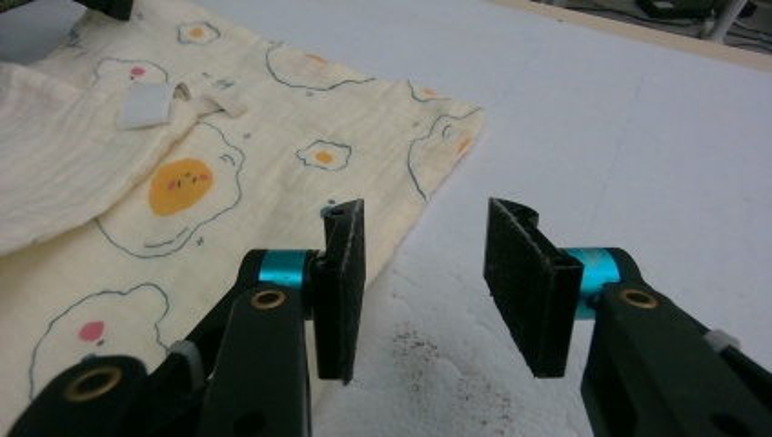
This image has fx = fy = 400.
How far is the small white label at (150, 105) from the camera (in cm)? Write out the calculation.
Actual size ≈ 3.0 cm
Opposite edges: (122, 105), (170, 105)
Apparent size = 170 − 122 = 48 px
Depth = focal length × actual size / apparent size = 400 × 3.0 / 48 = 25.0 cm
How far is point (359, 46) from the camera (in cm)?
28.2
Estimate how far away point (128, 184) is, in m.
0.20
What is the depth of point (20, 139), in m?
0.22
